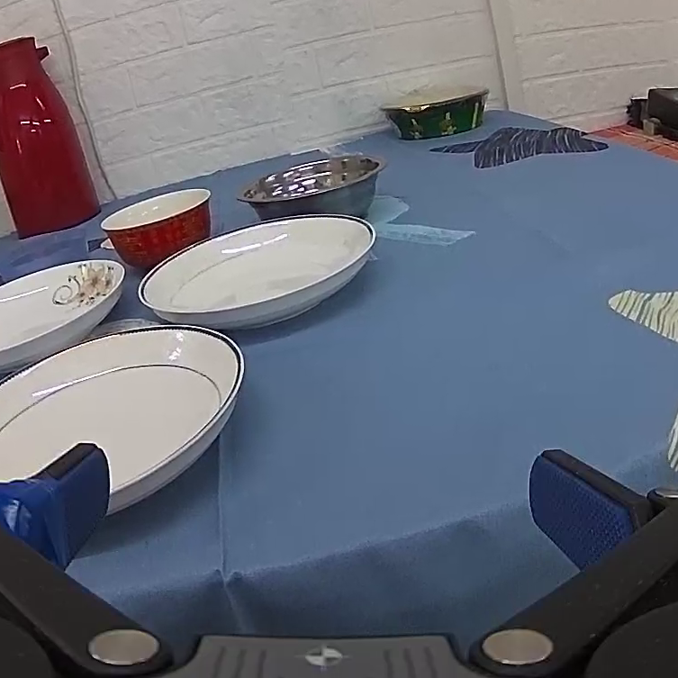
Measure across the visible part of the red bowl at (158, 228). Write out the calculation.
Real size ≈ 9.6 cm
Edges: (115, 249), (208, 200)
Size in the image = √((208 − 115)² + (249 − 200)²) = 105 px
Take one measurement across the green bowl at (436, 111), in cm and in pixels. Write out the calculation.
Real size ≈ 14.4 cm
Edges: (386, 117), (485, 108)
Size in the image = √((485 − 386)² + (117 − 108)²) = 99 px
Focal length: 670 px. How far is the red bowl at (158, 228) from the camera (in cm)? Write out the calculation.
Distance from the camera = focal length × real size / size in the image = 670 × 9.6 / 105 = 61.3 cm
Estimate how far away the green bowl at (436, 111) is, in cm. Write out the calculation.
Distance from the camera = focal length × real size / size in the image = 670 × 14.4 / 99 = 97.5 cm
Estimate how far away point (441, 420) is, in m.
0.304
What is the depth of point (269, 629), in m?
0.238
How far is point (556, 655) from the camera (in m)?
0.054
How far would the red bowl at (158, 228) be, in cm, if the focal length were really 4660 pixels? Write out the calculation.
Distance from the camera = focal length × real size / size in the image = 4660 × 9.6 / 105 = 426.1 cm
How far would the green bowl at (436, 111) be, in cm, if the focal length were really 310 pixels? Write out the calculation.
Distance from the camera = focal length × real size / size in the image = 310 × 14.4 / 99 = 45.1 cm
